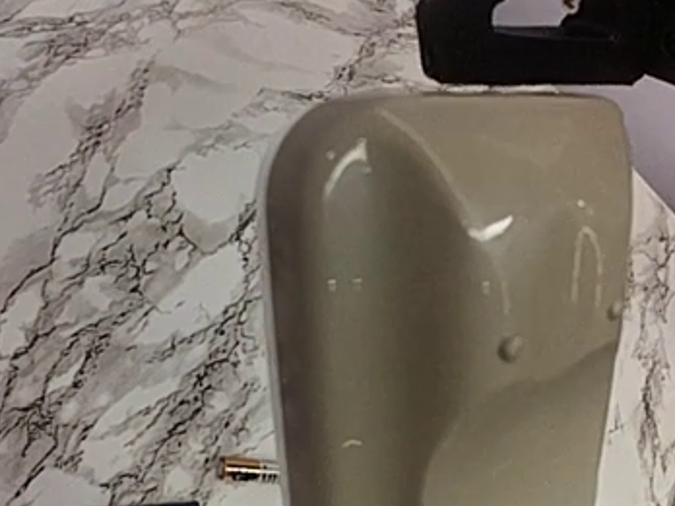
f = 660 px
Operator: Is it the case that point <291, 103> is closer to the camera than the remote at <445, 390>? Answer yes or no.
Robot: no
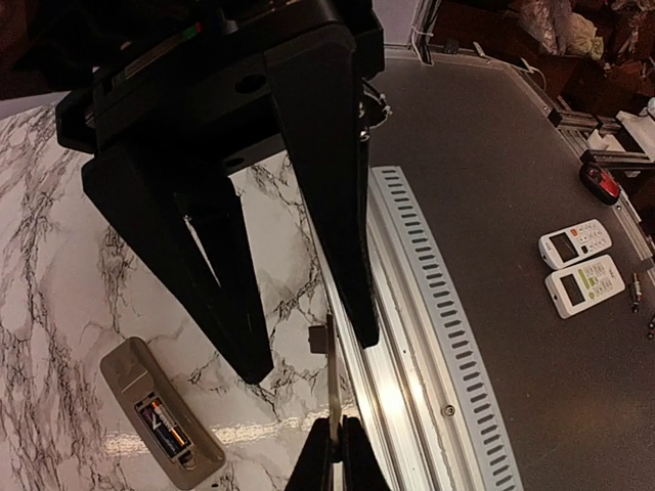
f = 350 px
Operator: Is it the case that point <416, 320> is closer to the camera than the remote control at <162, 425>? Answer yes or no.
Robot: no
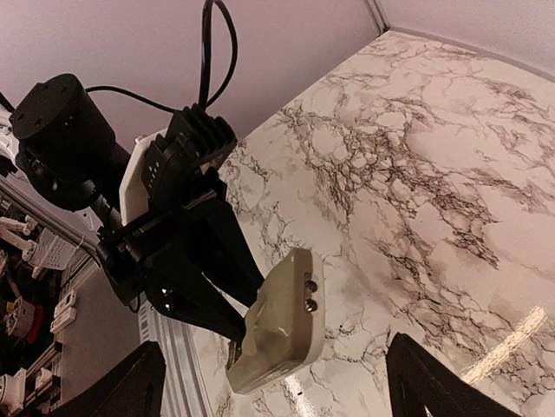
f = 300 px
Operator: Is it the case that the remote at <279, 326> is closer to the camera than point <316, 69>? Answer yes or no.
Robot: yes
